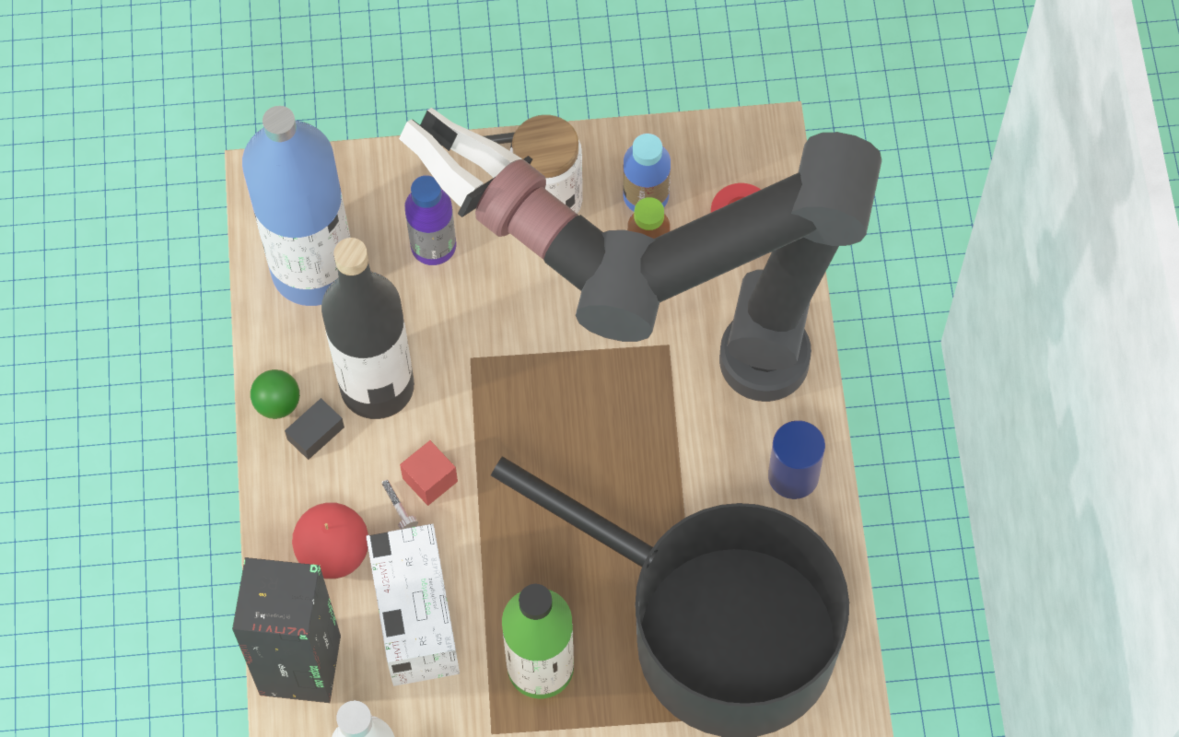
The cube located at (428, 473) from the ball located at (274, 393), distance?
0.18 meters
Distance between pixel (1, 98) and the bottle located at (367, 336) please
1.32 meters
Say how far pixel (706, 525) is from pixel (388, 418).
0.36 meters
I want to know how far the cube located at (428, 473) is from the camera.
2.58 meters
